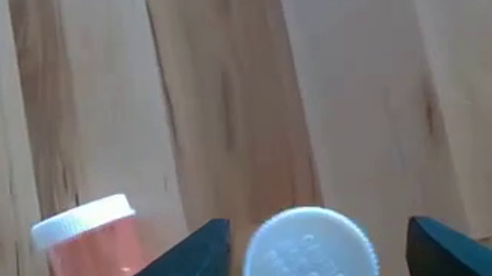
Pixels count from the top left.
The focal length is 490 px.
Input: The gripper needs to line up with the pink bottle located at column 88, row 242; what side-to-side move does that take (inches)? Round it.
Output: My estimate is 3 in left.
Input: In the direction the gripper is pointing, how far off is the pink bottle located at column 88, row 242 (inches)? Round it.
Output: Still 1 in.
